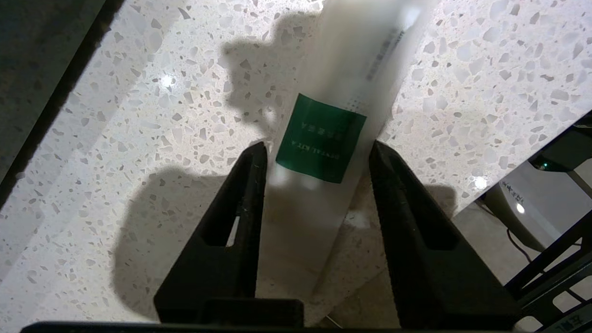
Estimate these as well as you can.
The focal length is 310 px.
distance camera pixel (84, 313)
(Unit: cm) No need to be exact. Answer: 17 cm.
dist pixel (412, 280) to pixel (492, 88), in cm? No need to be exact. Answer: 8 cm.
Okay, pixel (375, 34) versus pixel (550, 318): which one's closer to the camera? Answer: Pixel (375, 34).
